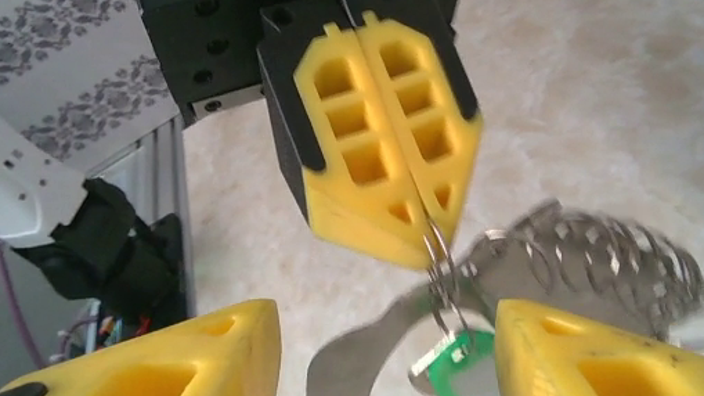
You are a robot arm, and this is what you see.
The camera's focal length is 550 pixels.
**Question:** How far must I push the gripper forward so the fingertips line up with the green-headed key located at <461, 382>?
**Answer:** 27 millimeters.

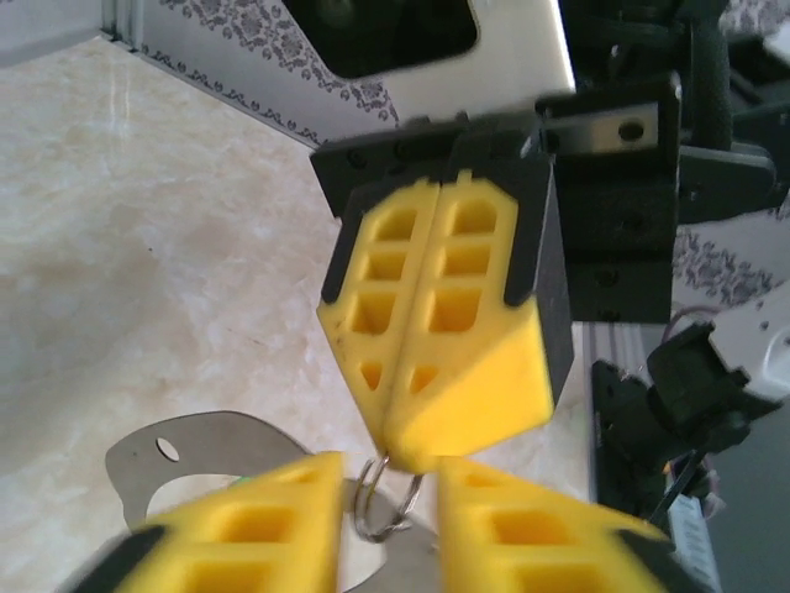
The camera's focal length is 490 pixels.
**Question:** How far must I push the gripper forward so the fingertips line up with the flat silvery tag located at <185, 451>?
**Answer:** 178 millimeters.

